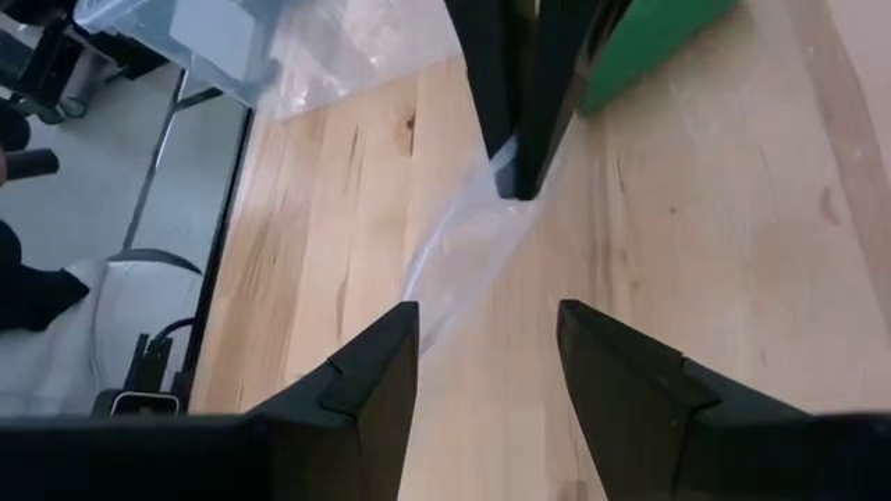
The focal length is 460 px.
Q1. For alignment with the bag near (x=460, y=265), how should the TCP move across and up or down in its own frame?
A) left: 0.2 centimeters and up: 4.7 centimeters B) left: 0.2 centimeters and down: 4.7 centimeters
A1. B) left: 0.2 centimeters and down: 4.7 centimeters

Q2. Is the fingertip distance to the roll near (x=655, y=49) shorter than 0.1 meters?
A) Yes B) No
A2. B) No

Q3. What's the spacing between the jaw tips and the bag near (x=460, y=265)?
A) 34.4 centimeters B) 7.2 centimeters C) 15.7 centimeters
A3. C) 15.7 centimeters

